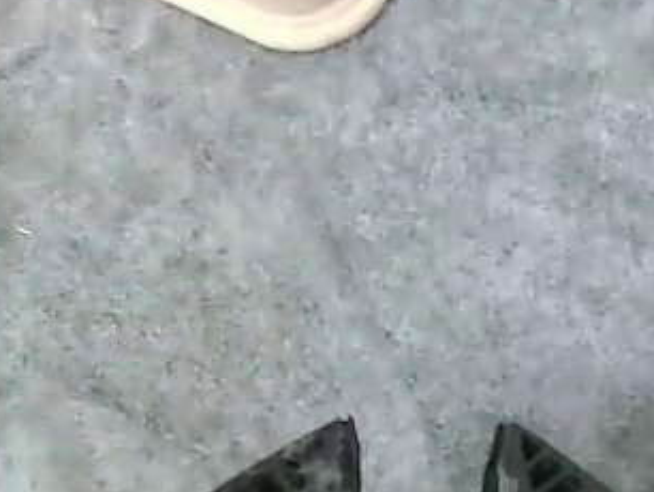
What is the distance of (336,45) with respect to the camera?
198mm

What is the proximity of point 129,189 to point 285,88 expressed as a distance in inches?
1.42

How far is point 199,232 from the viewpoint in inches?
7.32

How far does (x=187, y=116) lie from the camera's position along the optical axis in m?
0.197

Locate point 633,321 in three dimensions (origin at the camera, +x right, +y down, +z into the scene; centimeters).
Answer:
(5.4, 1.3, 16.6)

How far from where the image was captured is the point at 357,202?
0.184 metres

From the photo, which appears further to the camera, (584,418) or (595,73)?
(595,73)

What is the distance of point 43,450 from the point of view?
173 millimetres

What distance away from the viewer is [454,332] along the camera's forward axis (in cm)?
17.1

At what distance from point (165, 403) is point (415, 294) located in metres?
0.048

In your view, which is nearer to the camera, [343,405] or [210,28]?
[343,405]

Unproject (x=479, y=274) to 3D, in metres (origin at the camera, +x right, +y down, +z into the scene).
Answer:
(0.028, 0.005, 0.175)

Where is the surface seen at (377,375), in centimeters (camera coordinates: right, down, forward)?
(0.9, 2.3, 17.0)

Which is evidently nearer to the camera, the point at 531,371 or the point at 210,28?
the point at 531,371

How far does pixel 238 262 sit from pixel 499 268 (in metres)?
0.048

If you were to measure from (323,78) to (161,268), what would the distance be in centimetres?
5.0

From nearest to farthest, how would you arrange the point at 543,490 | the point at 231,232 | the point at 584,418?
the point at 543,490, the point at 584,418, the point at 231,232

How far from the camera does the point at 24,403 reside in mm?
177

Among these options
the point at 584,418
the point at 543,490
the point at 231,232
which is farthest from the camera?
the point at 231,232

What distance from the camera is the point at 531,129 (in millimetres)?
185

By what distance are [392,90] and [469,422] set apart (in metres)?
0.069

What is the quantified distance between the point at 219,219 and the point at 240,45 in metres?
0.038

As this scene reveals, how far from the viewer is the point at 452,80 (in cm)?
19.2
